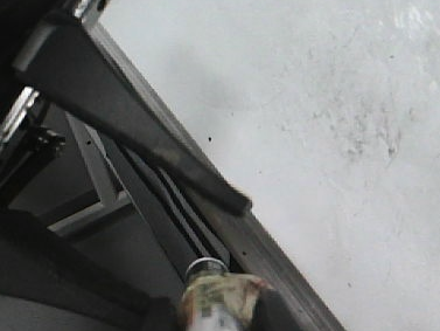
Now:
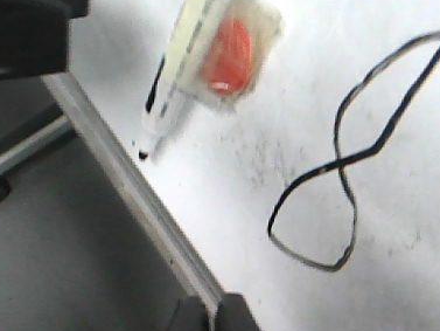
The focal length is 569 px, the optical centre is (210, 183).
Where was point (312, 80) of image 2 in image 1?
[425, 39]
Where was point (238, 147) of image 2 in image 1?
[334, 122]
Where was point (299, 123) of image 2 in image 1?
[408, 85]
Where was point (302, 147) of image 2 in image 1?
[412, 109]
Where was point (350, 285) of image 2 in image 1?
out of view
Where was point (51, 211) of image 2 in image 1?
hidden
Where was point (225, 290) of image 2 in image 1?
[308, 280]
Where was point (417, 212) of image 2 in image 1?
out of view
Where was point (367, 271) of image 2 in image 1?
out of view
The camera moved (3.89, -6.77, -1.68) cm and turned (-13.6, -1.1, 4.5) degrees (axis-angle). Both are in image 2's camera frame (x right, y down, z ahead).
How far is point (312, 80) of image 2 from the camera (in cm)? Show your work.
Same point in image 1: (425, 39)
Lens distortion: small
With the camera's turn undone = (425, 39) rotated by (13.6, 1.1, -4.5) degrees = (441, -138)
Parallax in y = -138 - 80 = -218 px
Pixels from centre = -138 - 183 = -321 px
Depth = (focal length × move down - pixels from centre × move ahead) / parallax = (569 × (-6.77) - (-321) × (-1.68)) / (-218) = (-3852.13 - 539.28) / (-218) = -4391.41 / (-218) = 20.1 cm
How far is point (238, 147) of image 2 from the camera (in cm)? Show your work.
Same point in image 1: (334, 122)
Lens distortion: small
With the camera's turn undone = (334, 122) rotated by (13.6, 1.1, -4.5) degrees = (342, -32)
Parallax in y = -32 - 147 = -179 px
Pixels from centre = -32 - 183 = -215 px
Depth = (focal length × move down - pixels from centre × move ahead) / parallax = (569 × (-6.77) - (-215) × (-1.68)) / (-179) = (-3852.13 - 361.2) / (-179) = -4213.33 / (-179) = 23.5 cm
